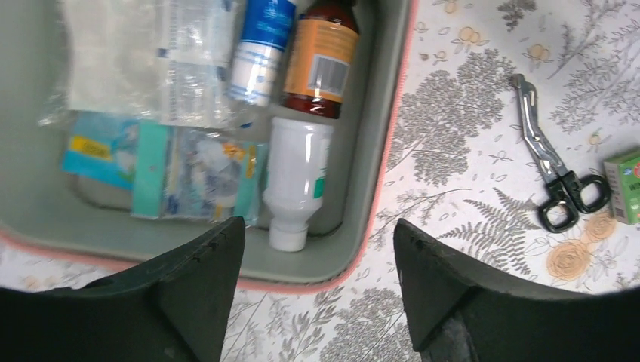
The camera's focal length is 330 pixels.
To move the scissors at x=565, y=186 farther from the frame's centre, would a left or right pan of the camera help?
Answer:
Left
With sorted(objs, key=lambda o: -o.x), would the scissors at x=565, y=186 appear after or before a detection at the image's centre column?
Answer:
Before
